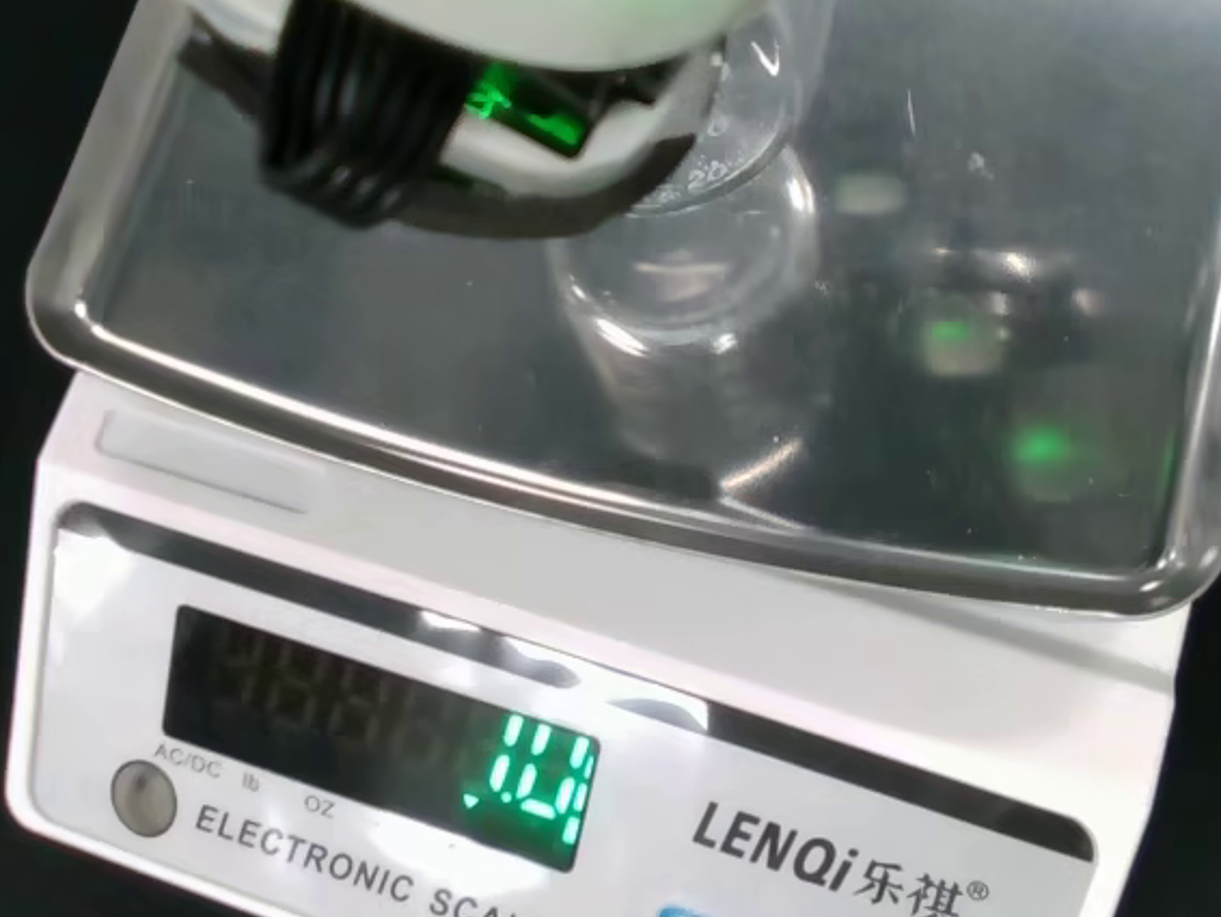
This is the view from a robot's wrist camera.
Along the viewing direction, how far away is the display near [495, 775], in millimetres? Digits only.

219

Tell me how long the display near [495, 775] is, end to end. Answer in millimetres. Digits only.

77

